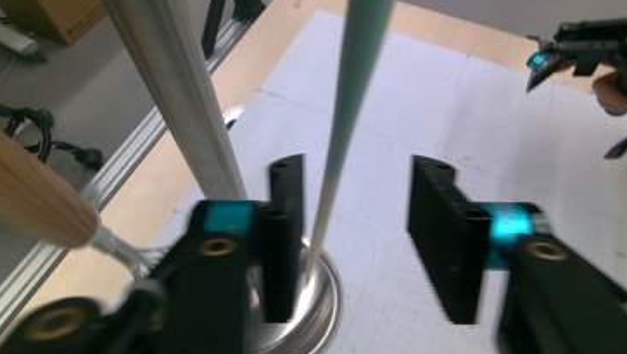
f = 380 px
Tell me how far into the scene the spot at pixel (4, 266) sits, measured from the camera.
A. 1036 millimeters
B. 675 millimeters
A

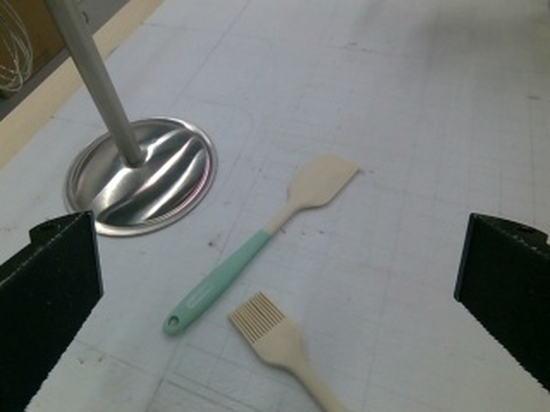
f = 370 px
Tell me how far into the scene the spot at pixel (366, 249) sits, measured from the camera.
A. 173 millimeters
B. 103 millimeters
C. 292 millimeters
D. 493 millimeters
C

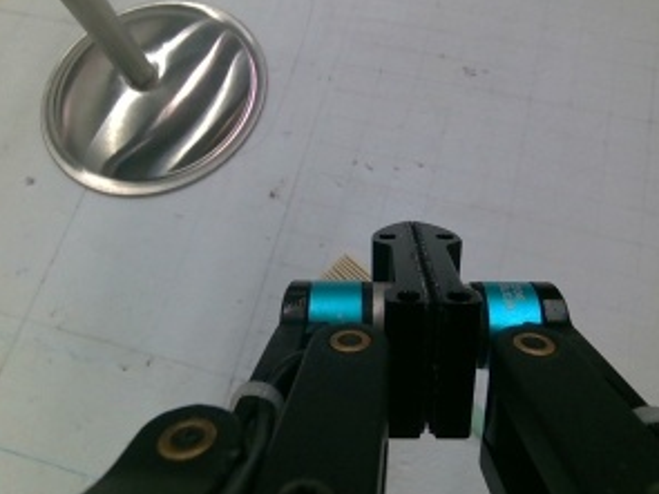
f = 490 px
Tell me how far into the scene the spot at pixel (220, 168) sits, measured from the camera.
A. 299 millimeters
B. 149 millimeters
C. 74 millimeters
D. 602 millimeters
A

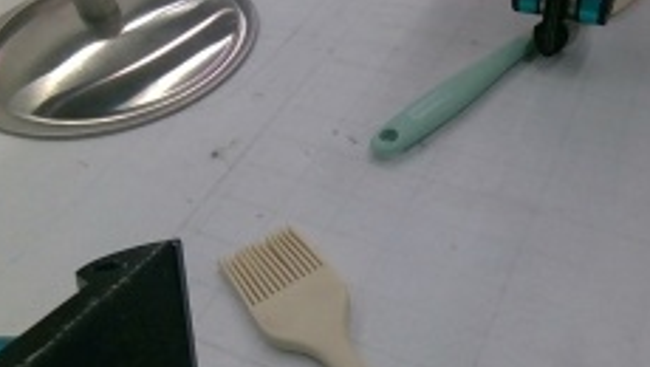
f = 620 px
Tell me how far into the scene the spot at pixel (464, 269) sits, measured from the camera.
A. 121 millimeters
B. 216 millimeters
B

